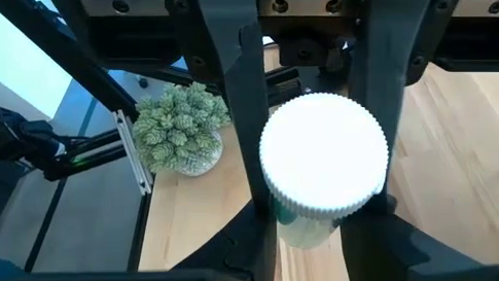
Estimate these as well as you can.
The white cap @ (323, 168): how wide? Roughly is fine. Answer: approx. 0.03 m
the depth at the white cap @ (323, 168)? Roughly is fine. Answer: approx. 0.07 m
